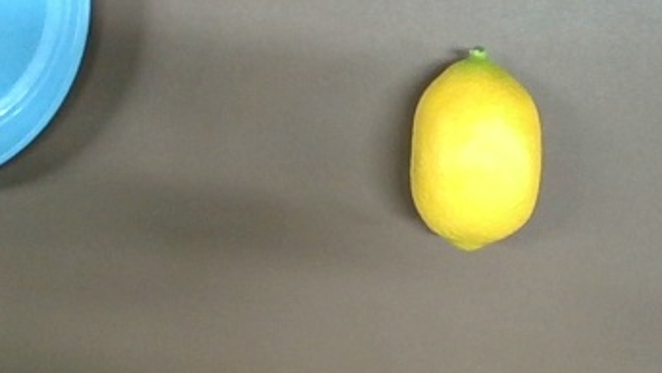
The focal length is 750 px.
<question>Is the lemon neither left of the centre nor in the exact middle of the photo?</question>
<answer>yes</answer>
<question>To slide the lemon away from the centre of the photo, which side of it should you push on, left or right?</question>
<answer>left</answer>
